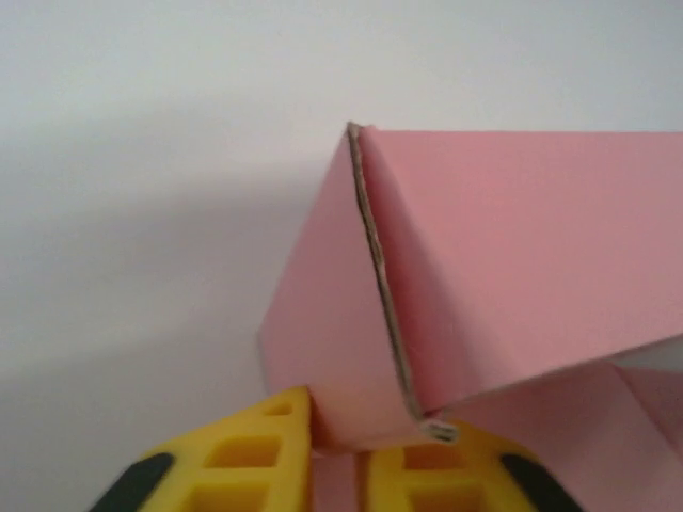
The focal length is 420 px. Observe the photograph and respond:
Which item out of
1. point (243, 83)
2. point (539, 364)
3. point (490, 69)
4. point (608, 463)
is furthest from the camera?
point (490, 69)

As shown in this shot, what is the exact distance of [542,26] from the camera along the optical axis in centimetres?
30.9

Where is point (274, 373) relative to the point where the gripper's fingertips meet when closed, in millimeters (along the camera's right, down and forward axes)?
(-20, 0, 29)

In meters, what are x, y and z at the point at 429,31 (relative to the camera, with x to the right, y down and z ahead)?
(0.058, -0.140, 0.260)

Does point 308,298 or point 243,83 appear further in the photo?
point 243,83

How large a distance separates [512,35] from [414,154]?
0.284m

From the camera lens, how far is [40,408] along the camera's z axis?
0.115m

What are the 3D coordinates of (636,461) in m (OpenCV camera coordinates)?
(0.120, 0.082, 0.166)

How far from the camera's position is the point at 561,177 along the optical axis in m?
0.074

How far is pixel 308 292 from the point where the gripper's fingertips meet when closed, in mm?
28

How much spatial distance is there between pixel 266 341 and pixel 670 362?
175 millimetres

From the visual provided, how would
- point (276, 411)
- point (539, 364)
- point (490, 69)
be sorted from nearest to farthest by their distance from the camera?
point (539, 364) → point (276, 411) → point (490, 69)

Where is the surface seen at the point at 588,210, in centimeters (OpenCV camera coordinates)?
(4.3, -0.8, 7.1)

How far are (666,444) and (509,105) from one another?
18.8 centimetres

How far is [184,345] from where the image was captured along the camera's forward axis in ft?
0.439

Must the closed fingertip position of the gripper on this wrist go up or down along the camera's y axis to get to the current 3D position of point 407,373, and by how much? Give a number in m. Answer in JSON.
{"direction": "up", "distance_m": 0.018}

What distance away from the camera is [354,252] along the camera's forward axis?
0.067 m

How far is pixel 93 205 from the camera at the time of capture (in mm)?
146

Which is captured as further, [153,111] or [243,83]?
[243,83]

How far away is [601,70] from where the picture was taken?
0.304 metres

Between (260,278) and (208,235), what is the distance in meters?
0.025

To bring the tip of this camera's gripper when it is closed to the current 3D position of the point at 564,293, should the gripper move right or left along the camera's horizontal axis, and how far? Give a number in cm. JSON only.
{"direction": "right", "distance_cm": 3.0}

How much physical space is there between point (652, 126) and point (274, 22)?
0.863ft

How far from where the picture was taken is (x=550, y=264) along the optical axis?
0.200 ft

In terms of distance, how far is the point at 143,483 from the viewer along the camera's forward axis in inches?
2.21

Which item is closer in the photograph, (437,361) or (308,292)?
(437,361)

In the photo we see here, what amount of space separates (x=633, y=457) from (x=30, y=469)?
209 millimetres
